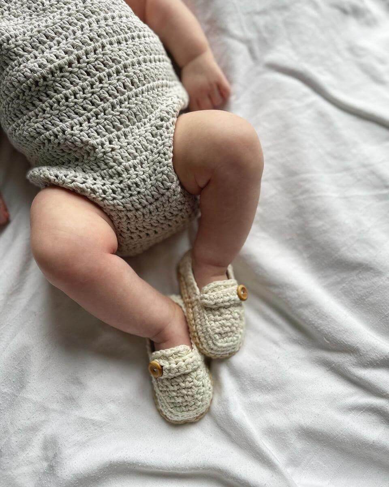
Prompt: Please work out how wide the cream crochet loafer at column 180, row 381 is.
Response: ~4.2 cm

Prompt: How far is the cream crochet loafer at column 180, row 381 from me, looking through this camera?
Response: ~40.2 cm

Prompt: Length of the cream crochet loafer at column 180, row 381?
Response: ~9.0 cm

